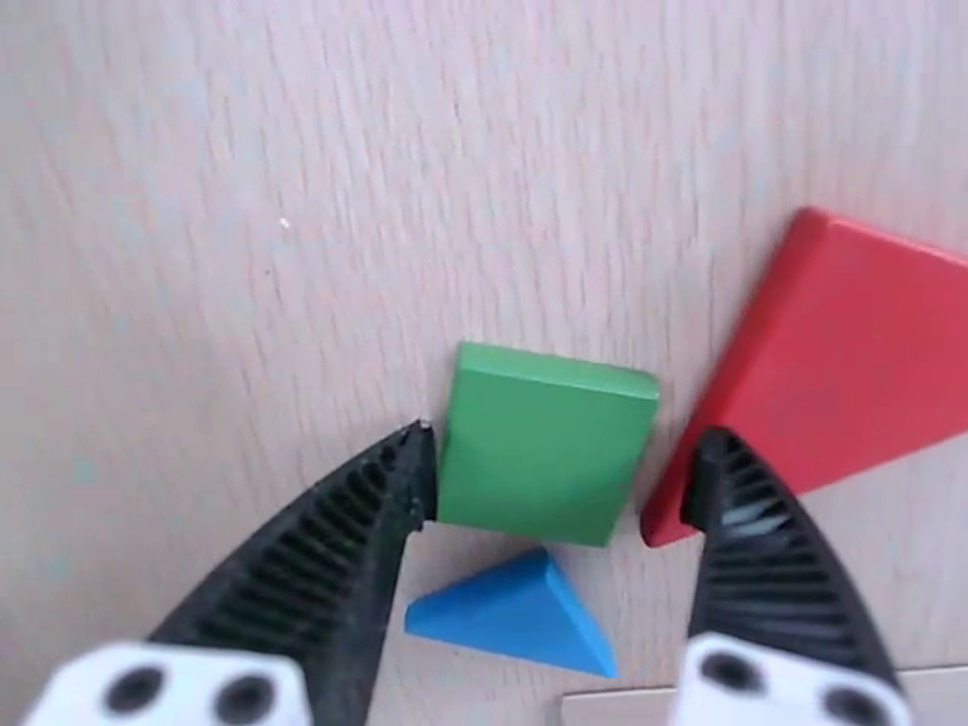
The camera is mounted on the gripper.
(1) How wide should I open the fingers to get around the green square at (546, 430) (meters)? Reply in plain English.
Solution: For the green square at (546, 430), the width is 0.035 meters.
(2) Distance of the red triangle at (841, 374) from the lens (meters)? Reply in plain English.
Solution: Seen from the camera, the red triangle at (841, 374) lies at a depth of 0.118 meters.
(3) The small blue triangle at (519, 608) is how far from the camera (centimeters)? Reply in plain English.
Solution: The small blue triangle at (519, 608) lies at roughly 14.0 centimeters from the camera.
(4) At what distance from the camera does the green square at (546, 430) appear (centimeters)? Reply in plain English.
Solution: The distance between the lens and the green square at (546, 430) is 12.3 centimeters.
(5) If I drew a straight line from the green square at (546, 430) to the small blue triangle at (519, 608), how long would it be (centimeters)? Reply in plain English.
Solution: In the real scene, the green square at (546, 430) and the small blue triangle at (519, 608) are separated by 4.2 centimeters, point to point.
